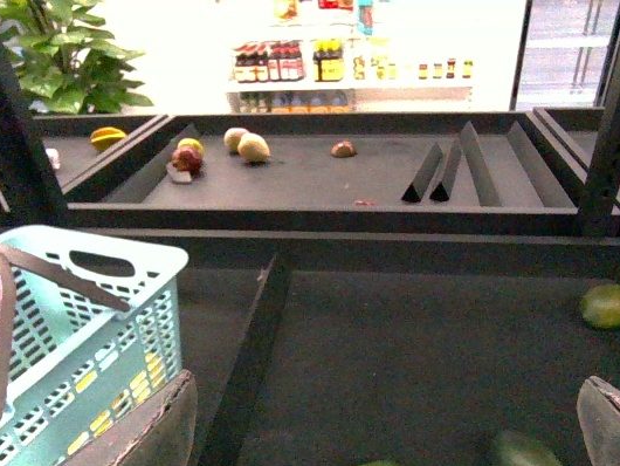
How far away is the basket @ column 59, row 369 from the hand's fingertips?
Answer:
From the end effector fingertips to the basket @ column 59, row 369 it is 14.4 in.
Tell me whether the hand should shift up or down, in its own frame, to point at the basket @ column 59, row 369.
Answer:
To aim directly at the basket @ column 59, row 369, the end effector must shift, in its own frame, down.
